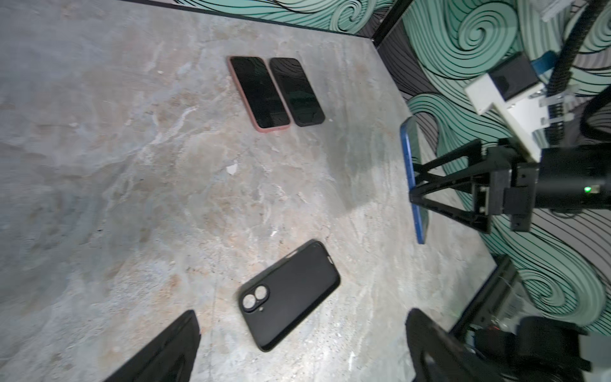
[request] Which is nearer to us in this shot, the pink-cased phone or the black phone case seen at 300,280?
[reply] The black phone case
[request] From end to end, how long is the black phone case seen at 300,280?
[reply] About 0.149 meters
